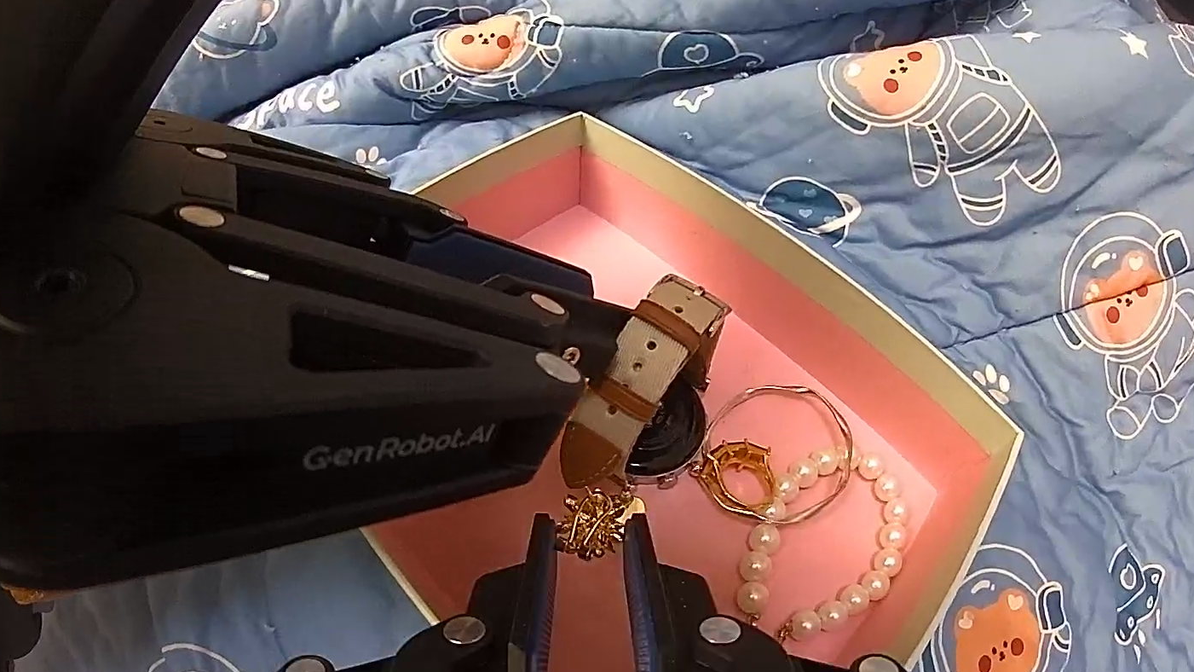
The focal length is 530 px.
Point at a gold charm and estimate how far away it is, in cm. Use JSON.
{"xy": [595, 526], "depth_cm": 12.7}
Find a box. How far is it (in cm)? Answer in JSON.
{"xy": [580, 191], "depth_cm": 22.2}
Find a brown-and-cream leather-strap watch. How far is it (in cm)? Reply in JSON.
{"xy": [671, 333], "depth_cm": 12.3}
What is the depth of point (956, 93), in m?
0.147
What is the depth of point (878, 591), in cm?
13.8
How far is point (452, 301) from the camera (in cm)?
7.1
